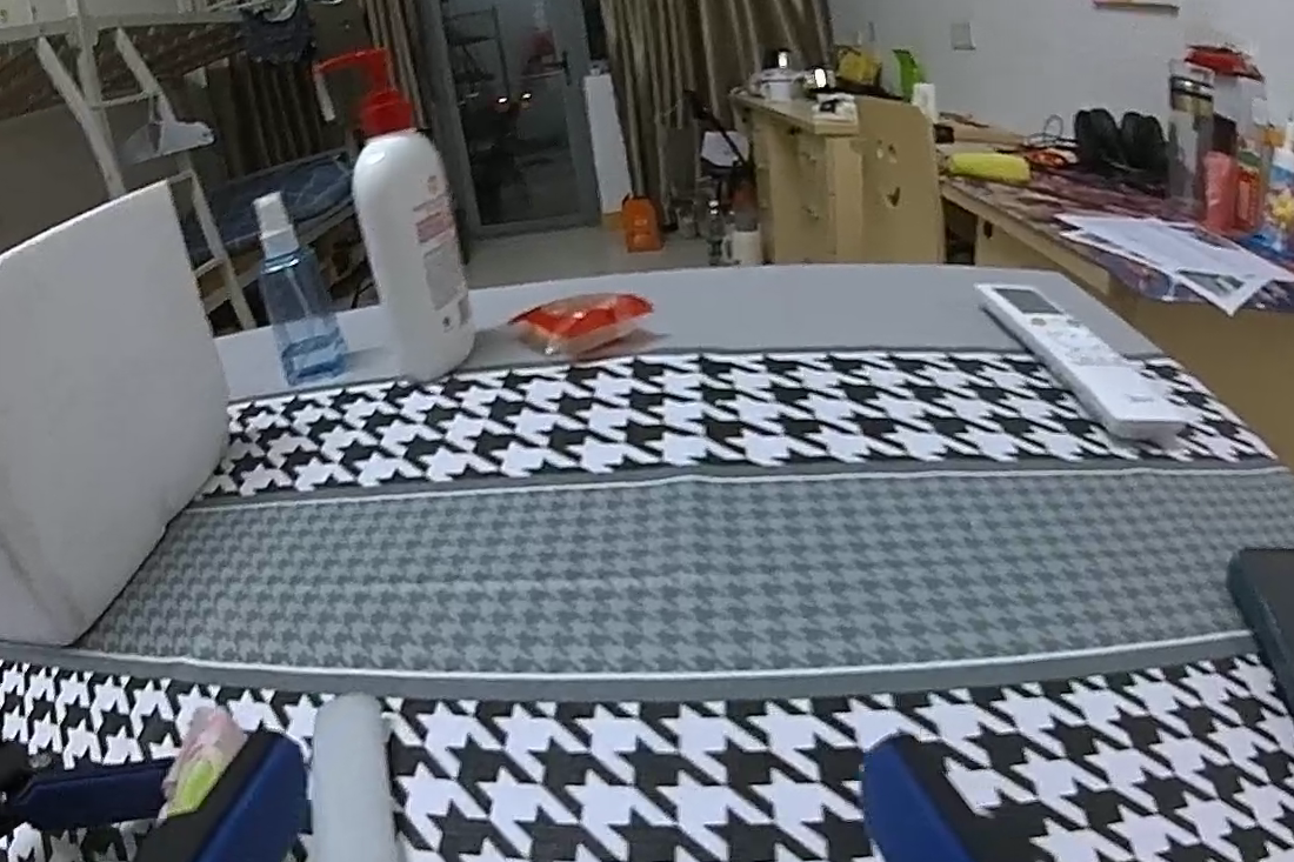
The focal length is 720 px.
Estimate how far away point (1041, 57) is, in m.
1.175
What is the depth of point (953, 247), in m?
0.909
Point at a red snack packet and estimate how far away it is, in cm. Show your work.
Location: (565, 328)
Edge pixels: (524, 337), (652, 311)
Apparent span = sqrt((652 - 524)^2 + (337 - 311)^2) = 131 px
True span: about 7.8 cm
Distance from the camera = focal length * true span / apparent span = 720 * 7.8 / 131 = 42.9 cm
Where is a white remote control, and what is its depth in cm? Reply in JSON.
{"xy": [1133, 408], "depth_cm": 26.5}
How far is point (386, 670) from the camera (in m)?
0.228
